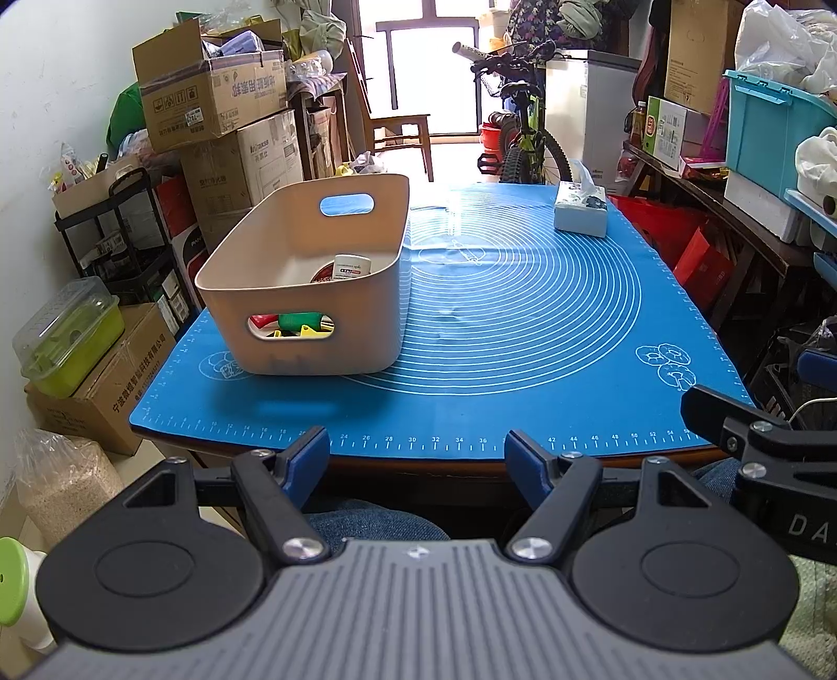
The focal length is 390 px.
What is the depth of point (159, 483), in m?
0.075
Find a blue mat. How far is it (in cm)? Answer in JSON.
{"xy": [523, 335], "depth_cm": 41.4}
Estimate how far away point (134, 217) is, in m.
0.983
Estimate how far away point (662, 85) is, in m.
0.970
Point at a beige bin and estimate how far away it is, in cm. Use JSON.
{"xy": [314, 293], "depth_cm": 30.4}
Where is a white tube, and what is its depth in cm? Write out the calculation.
Location: (352, 265)
Edge pixels: (333, 267), (371, 267)
Apparent span = 371 - 333 = 38 px
Actual span: about 3.7 cm
Distance from the camera = focal length * actual span / apparent span = 390 * 3.7 / 38 = 38.0 cm
